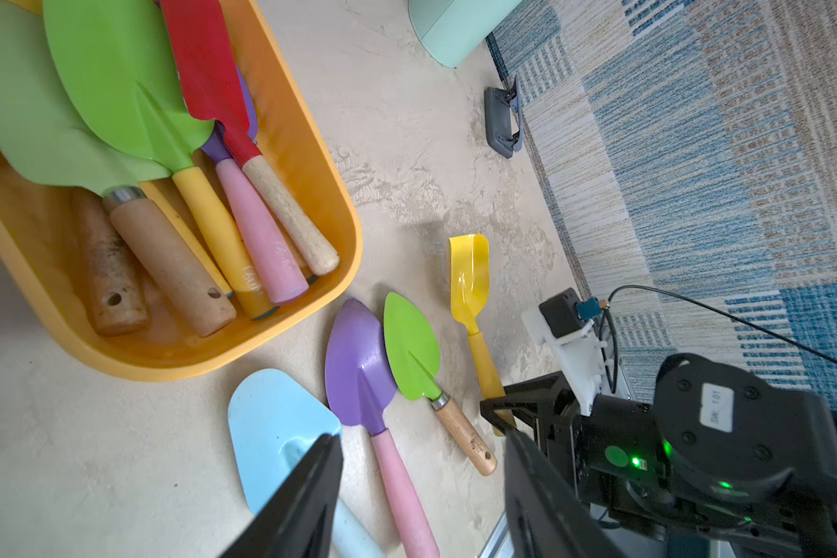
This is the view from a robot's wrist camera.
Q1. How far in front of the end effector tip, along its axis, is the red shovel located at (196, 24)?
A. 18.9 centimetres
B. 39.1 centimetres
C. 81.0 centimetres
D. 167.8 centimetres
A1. A. 18.9 centimetres

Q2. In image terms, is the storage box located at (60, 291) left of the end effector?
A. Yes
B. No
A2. A. Yes

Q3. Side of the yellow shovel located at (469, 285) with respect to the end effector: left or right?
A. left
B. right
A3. B. right

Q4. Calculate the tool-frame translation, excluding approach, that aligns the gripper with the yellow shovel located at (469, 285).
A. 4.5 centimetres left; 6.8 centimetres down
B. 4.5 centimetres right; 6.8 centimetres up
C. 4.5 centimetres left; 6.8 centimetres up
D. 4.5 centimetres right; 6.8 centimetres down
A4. D. 4.5 centimetres right; 6.8 centimetres down

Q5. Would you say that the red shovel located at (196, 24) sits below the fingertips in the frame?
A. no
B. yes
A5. A. no

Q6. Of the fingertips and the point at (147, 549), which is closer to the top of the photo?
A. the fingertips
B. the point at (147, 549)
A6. A. the fingertips

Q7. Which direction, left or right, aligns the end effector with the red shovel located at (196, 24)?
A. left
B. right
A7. A. left

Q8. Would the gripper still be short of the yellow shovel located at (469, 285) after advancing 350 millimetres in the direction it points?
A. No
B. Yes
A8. A. No

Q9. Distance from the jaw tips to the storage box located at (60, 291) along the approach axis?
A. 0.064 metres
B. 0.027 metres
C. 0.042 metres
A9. A. 0.064 metres

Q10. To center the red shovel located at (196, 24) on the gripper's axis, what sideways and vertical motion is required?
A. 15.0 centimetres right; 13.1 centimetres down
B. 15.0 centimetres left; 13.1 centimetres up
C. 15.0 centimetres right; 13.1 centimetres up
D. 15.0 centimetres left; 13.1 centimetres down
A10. B. 15.0 centimetres left; 13.1 centimetres up

